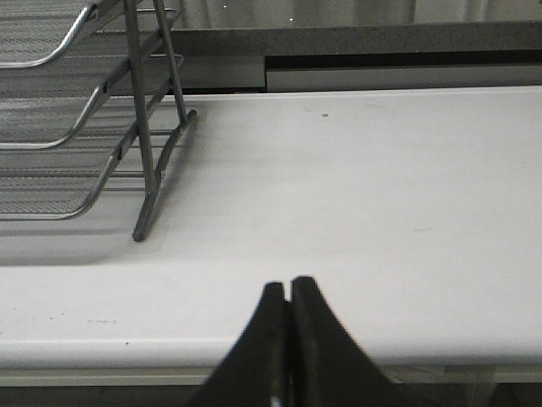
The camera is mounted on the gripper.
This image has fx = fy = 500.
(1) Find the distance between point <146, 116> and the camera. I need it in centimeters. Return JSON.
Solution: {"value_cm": 45.8}
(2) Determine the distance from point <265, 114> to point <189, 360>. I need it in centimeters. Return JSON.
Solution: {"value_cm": 39.4}
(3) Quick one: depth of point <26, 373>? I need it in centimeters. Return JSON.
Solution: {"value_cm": 35.1}
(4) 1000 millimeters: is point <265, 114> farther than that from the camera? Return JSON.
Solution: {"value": false}
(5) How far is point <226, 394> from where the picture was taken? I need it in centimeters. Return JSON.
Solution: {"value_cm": 7.1}
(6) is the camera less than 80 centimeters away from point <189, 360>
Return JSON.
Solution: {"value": true}
